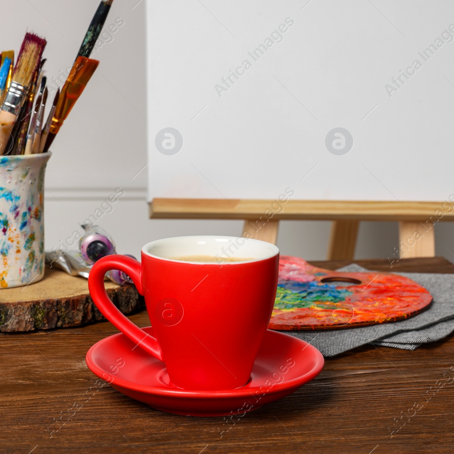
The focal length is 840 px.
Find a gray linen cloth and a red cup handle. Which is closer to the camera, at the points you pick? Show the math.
Gray linen cloth: pixel (422, 324), depth ≈ 64.6 cm
Red cup handle: pixel (112, 309), depth ≈ 52.9 cm
Compare the depths: 52.9 < 64.6
Closer to the camera: red cup handle
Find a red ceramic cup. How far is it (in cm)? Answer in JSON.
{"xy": [198, 306], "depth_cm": 49.1}
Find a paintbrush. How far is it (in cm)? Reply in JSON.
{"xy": [17, 90], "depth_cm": 65.3}
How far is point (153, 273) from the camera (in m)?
0.50
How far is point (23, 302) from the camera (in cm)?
64.2
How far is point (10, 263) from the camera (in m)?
0.69
